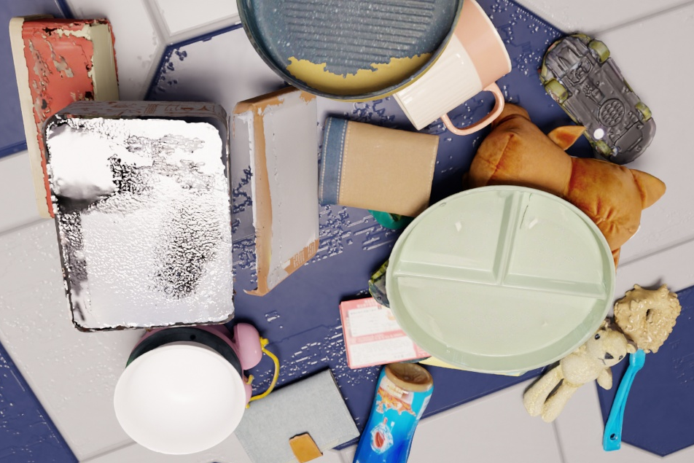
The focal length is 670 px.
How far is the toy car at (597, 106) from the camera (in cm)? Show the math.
Edges: (554, 41), (643, 152)
Actual size: about 15.0 cm
Apparent size = sqrt((643 - 554)^2 + (152 - 41)^2) = 142 px
Distance = focal length * actual size / apparent size = 670 * 15.0 / 142 = 70.8 cm
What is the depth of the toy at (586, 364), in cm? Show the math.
Edges: (531, 416), (623, 334)
Actual size: about 15.2 cm
Apparent size = sqrt((623 - 531)^2 + (416 - 334)^2) = 123 px
Distance = focal length * actual size / apparent size = 670 * 15.2 / 123 = 82.8 cm
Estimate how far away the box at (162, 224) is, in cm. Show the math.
Edges: (54, 209), (316, 209)
Actual size: about 22.8 cm
Apparent size = 316 - 54 = 262 px
Distance = focal length * actual size / apparent size = 670 * 22.8 / 262 = 58.3 cm
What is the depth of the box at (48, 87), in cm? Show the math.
Edges: (25, 16), (52, 216)
Actual size: about 17.7 cm
Apparent size = sqrt((52 - 25)^2 + (216 - 16)^2) = 202 px
Distance = focal length * actual size / apparent size = 670 * 17.7 / 202 = 58.7 cm
